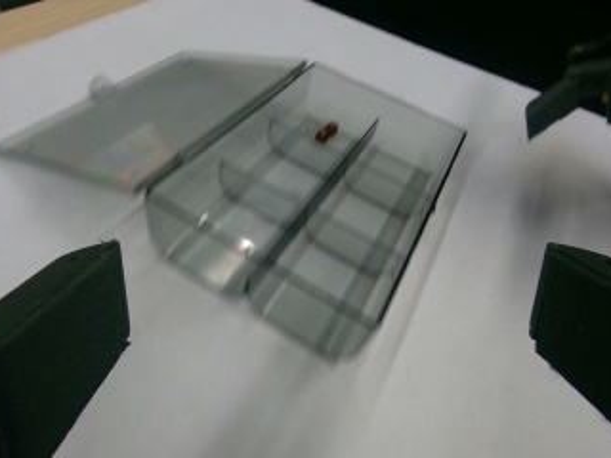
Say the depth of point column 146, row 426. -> Around 17.1 cm.
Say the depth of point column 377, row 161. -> Around 31.9 cm.
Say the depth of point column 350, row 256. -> Around 24.9 cm.
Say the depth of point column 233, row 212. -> Around 25.6 cm.
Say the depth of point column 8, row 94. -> Around 28.5 cm.
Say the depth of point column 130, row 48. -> Around 35.6 cm.
